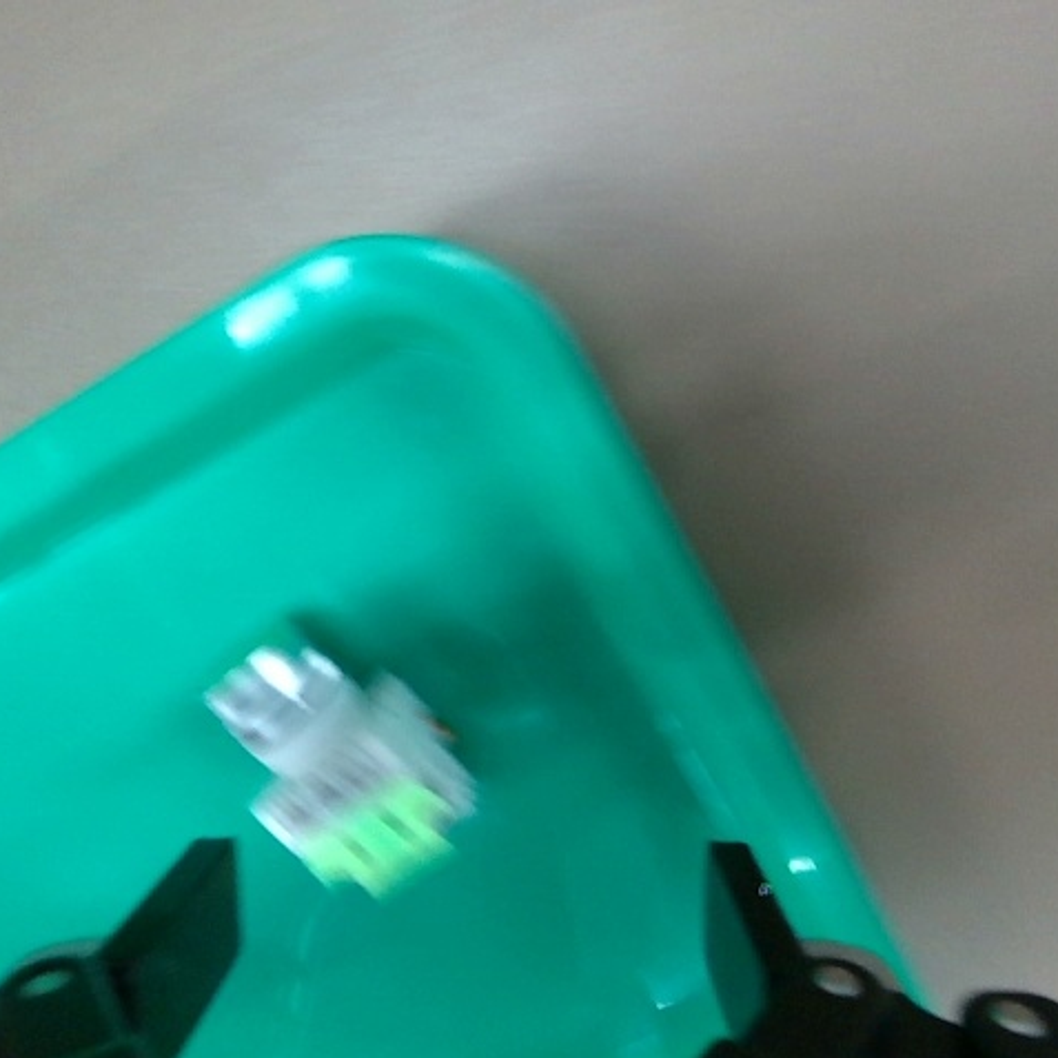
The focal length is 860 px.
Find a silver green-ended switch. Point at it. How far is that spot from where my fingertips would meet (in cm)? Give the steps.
Where the fingertips would meet: pixel (474, 867), depth ≈ 16.4 cm
Silver green-ended switch: pixel (344, 764), depth ≈ 19.6 cm
Ahead = object depth - fingertip depth = 19.6 - 16.4 = 3.2 cm
Right of the fingertips ≈ -3.1 cm
Down from the fingertips ≈ -1.2 cm
Distance = √(ahead² + right² + down²) = √(3.2² + (-3.1)² + (-1.2)²) = 4.6 cm
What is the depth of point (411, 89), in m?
0.177
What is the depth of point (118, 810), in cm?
23.0
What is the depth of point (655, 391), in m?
0.198
